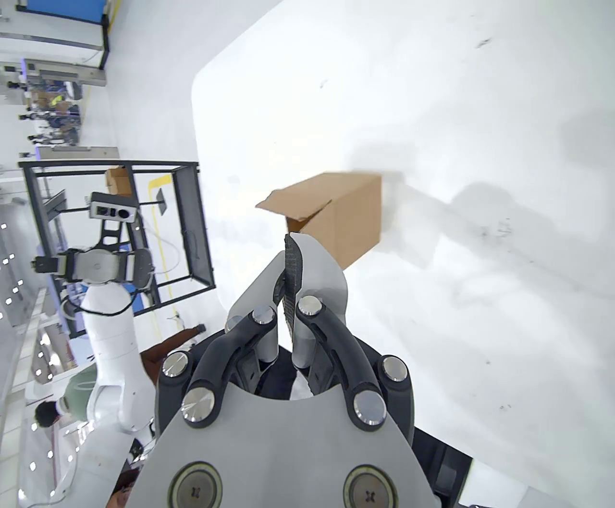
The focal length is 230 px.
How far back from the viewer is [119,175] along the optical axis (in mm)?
1104

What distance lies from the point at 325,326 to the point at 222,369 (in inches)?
1.35

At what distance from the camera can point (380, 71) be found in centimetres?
24.3

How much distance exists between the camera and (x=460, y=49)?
0.615 ft

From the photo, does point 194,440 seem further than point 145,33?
No

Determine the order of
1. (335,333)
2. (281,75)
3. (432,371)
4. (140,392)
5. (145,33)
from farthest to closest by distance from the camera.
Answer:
(145,33) → (140,392) → (281,75) → (432,371) → (335,333)

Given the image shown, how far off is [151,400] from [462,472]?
0.857m

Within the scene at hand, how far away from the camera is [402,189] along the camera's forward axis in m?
0.257

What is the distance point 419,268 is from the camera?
0.864ft

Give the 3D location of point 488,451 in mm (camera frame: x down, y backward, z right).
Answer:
(246, -241, 238)

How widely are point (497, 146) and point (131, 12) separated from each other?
3576 millimetres

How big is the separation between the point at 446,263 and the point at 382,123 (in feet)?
0.564

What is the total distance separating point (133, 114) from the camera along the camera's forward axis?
8.777ft

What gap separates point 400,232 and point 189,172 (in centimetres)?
136.9

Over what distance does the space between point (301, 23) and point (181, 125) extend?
1987 mm

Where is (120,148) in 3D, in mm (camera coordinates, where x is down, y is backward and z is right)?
(-1400, -3243, -2450)

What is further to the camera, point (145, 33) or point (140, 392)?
point (145, 33)

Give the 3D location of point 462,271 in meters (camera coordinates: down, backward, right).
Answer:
(0.026, -0.230, 0.179)

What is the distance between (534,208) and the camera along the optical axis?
0.584 ft

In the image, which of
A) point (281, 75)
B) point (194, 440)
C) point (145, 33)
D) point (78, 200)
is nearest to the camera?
point (194, 440)

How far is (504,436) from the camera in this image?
0.741 ft

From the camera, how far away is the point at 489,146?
0.629 feet

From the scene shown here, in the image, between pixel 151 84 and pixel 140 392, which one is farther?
pixel 151 84
